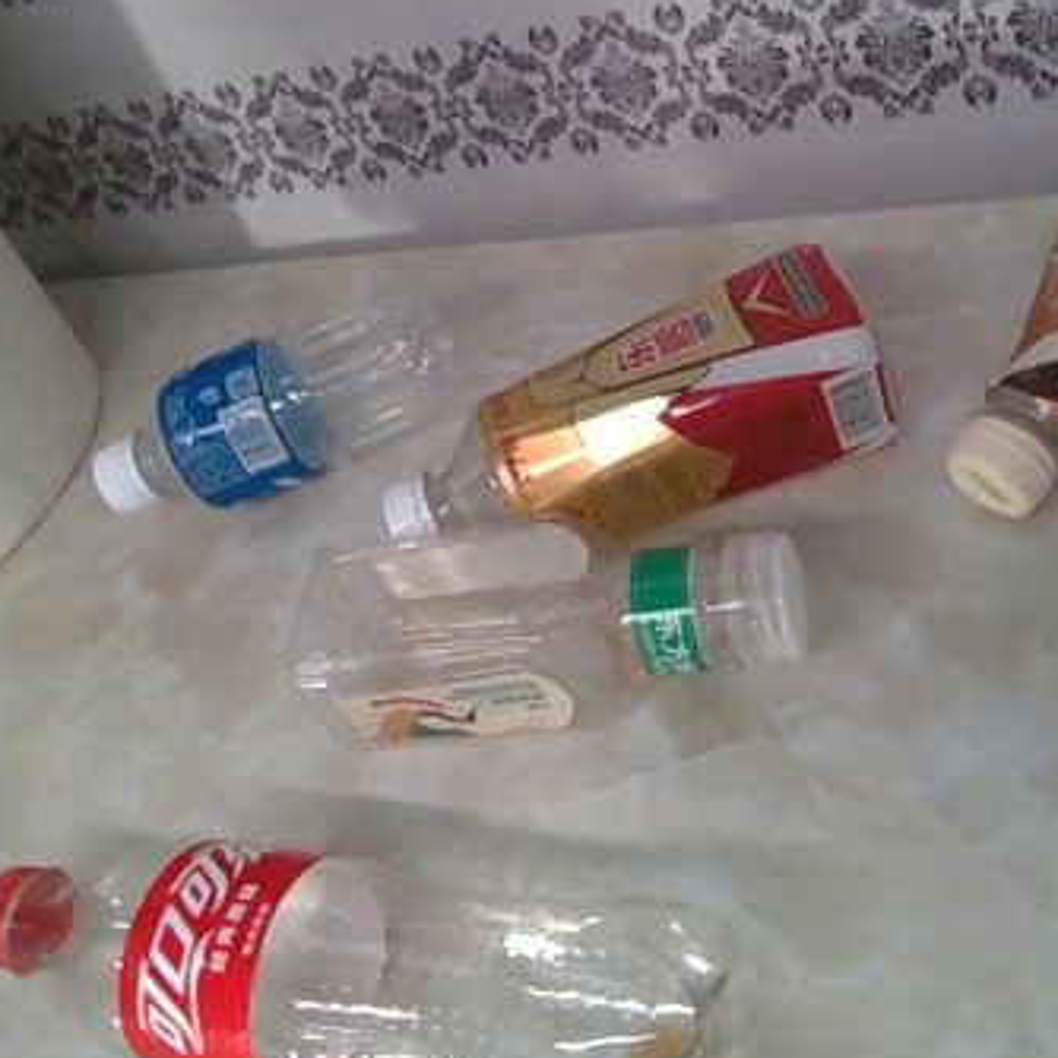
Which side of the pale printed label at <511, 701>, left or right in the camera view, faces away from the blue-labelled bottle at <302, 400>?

Right

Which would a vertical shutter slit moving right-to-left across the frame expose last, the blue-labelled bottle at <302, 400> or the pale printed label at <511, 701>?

The blue-labelled bottle

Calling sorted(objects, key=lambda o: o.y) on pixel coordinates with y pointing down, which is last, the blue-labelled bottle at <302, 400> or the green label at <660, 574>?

The green label

